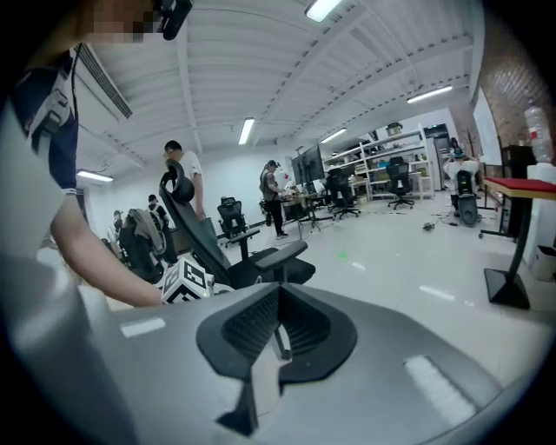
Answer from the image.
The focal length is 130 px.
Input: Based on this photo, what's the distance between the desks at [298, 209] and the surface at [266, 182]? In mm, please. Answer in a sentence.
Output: The segment joining the desks at [298, 209] and the surface at [266, 182] has a length of 1690 mm.
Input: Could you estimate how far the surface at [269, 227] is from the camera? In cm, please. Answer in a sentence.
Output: The camera is separated from the surface at [269, 227] by 373 cm.
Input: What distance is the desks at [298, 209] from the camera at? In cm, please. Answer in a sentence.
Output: The distance between the lens and the desks at [298, 209] is 378 cm.
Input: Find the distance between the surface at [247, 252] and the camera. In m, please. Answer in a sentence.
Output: From where the picture was taken, the surface at [247, 252] is about 1.01 m away.
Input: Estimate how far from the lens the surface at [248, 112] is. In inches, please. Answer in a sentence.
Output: The camera sees the surface at [248, 112] at a depth of 96 in.
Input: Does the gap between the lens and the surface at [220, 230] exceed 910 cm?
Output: No
